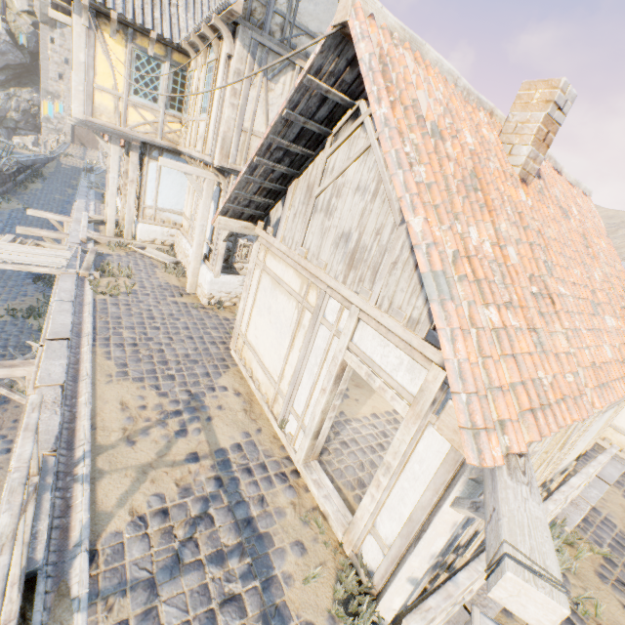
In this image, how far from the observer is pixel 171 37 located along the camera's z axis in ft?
31.5

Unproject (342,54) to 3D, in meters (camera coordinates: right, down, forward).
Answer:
(0.34, -2.94, 3.55)

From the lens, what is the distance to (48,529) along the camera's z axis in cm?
338

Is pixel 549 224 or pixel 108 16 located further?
pixel 108 16

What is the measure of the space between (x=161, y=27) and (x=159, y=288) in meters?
7.90

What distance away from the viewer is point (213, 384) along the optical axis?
6449 millimetres

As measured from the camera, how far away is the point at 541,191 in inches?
194

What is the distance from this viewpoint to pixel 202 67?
9156 mm

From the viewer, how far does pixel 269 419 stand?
6004 mm

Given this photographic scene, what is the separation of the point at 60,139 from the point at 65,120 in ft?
25.5

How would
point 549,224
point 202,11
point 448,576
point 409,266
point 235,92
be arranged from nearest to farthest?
point 409,266
point 448,576
point 549,224
point 235,92
point 202,11

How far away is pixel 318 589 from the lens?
370cm

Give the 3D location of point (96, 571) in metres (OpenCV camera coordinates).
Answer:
(-2.25, 2.69, 3.25)

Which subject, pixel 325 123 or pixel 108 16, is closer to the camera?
pixel 325 123

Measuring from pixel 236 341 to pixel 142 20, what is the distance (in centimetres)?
986

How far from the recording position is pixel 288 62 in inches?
310

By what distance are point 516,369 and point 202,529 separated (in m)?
4.01

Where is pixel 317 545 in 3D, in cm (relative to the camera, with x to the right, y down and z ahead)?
(7, 309, 415)

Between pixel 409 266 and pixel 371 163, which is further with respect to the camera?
pixel 371 163

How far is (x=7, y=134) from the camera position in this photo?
38.9 m

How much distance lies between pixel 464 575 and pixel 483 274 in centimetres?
302

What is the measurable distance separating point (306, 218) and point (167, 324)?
502 centimetres

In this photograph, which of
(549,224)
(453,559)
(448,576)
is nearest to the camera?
(453,559)
